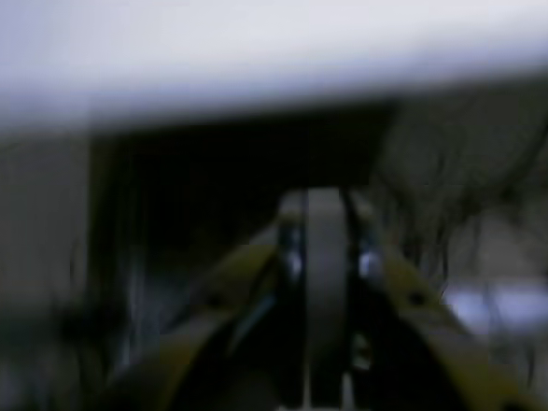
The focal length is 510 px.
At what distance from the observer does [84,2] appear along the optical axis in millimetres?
205

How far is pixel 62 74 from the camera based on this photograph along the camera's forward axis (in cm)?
20.5

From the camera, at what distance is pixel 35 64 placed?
0.210 m

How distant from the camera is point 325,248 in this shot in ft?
0.308

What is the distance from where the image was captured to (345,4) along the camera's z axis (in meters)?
0.170

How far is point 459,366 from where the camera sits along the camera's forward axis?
6.6 cm

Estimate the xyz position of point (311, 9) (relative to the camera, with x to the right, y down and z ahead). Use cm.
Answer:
(1.3, -6.6, 17.4)

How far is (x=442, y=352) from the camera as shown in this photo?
0.069 m

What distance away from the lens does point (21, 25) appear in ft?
0.701

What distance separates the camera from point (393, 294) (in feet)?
0.270
